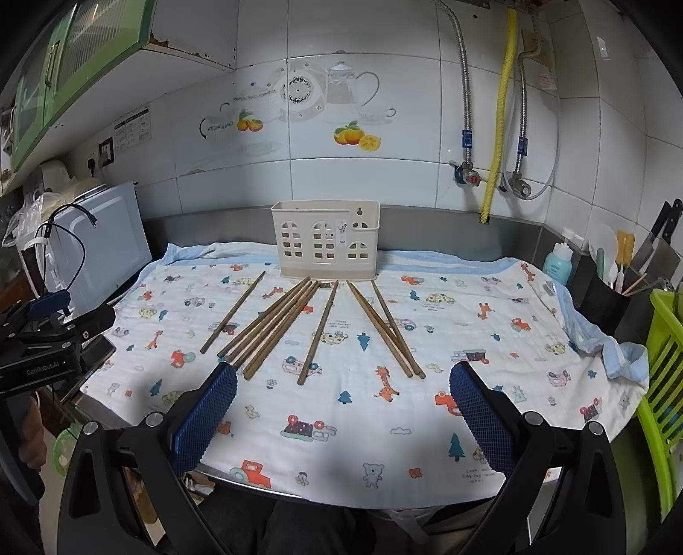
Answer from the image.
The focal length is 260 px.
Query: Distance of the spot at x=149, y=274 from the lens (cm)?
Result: roughly 55.5 cm
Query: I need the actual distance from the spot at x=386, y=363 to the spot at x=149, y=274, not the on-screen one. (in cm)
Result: roughly 61.9 cm
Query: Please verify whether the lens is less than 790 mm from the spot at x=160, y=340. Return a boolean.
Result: true
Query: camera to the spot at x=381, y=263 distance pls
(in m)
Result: roughly 0.567 m
